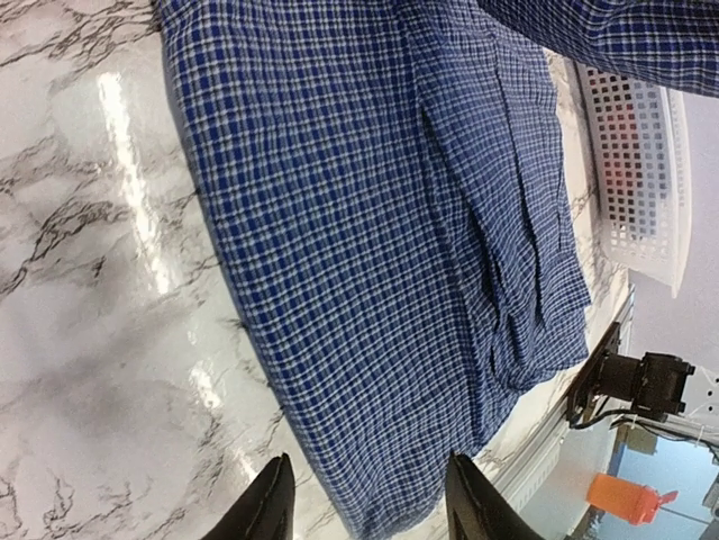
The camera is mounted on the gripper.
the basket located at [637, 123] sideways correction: Right by 27.5 cm
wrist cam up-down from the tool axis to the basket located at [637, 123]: Up by 10.7 cm
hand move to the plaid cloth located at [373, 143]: Right by 0.2 cm / up by 7.3 cm / forward by 12.4 cm
